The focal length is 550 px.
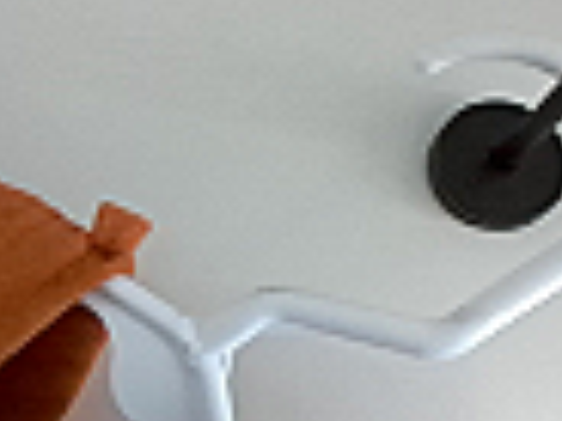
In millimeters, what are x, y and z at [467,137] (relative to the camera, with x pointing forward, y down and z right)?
(220, -29, 73)

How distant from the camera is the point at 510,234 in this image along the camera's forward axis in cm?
21.4

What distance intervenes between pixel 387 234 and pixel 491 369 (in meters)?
0.062

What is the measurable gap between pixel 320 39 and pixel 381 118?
0.043 m

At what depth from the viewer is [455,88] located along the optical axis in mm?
230

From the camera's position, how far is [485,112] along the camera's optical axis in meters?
0.222

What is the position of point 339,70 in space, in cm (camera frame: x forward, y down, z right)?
(23.1, -5.8, 2.4)

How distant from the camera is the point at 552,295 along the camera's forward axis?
206 mm

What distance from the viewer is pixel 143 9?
0.771 feet

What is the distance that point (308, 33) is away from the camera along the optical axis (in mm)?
235

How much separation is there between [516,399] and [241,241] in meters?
0.115

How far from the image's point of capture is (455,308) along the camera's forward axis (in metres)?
0.205

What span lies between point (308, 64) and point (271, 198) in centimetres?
6.0

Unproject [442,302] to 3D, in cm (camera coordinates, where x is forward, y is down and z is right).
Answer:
(20.6, 3.4, 6.0)

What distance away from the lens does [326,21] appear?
23.7 centimetres

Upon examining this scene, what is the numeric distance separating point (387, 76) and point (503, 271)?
0.091 m

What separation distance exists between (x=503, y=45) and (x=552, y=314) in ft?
0.365

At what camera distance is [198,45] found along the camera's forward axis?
0.232 m
